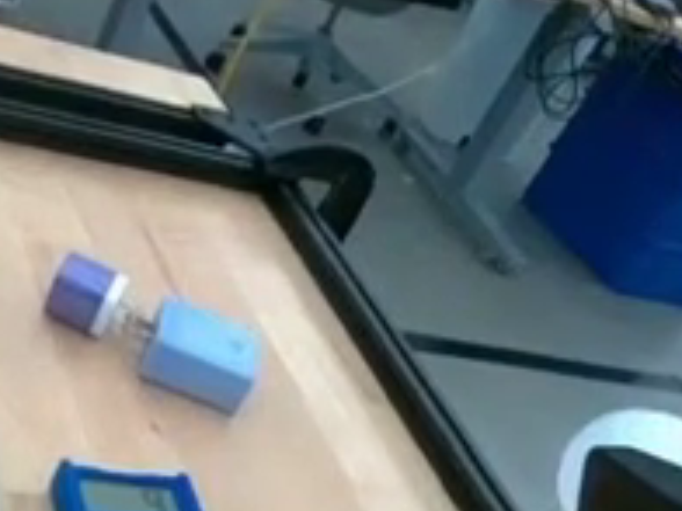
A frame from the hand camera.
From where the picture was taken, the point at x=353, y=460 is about 0.6 m away.
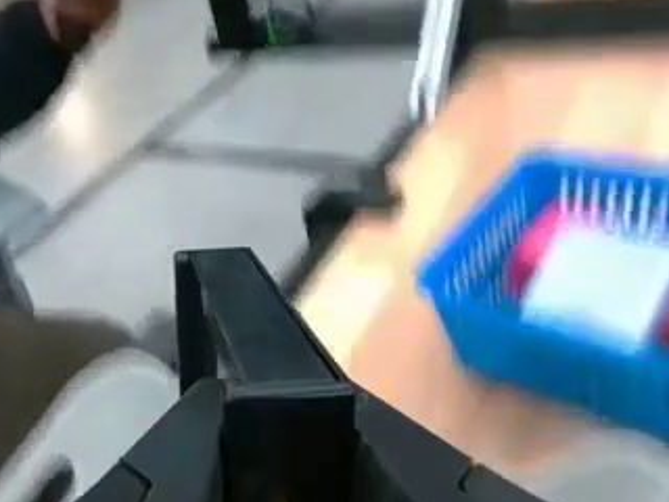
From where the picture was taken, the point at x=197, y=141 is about 2.5 m away.
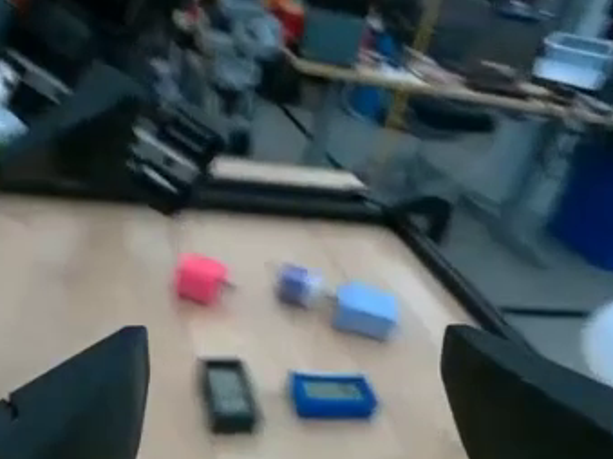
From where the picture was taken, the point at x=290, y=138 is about 3.5 m away.
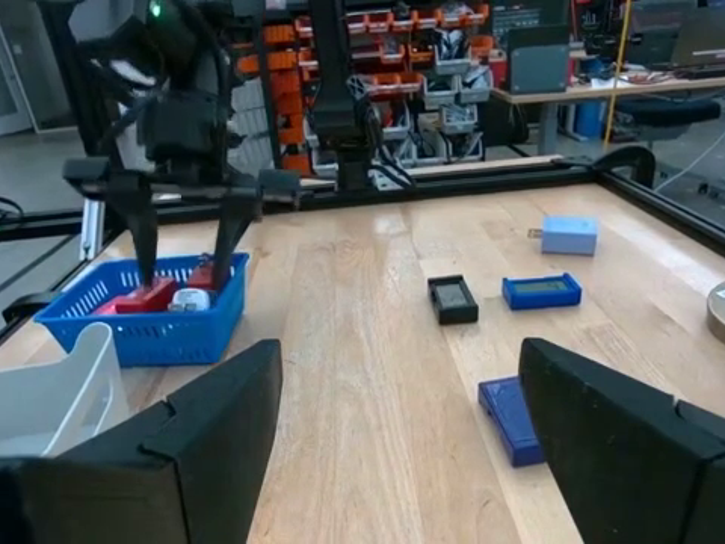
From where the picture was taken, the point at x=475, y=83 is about 2.1 m away.
